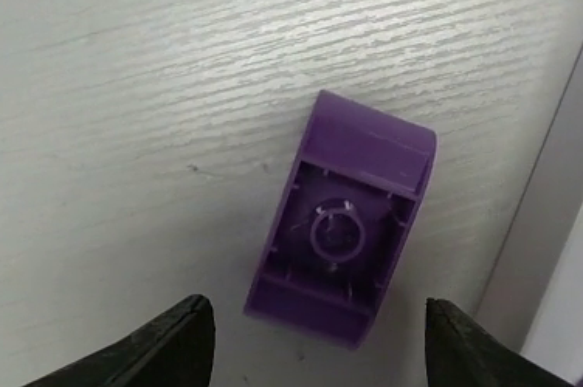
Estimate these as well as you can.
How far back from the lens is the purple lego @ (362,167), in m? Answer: 0.14
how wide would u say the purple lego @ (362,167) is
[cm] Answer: 3
